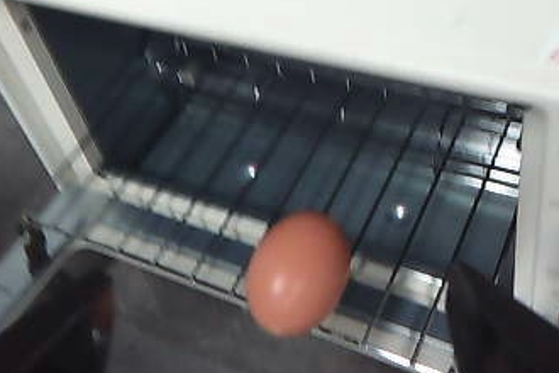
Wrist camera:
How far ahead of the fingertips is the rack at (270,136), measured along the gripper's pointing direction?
That'd be 0.367 meters.
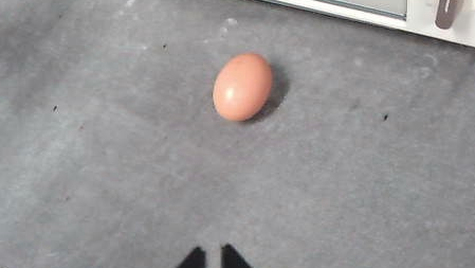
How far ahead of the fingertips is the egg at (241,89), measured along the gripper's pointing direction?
That'd be 0.252 meters.
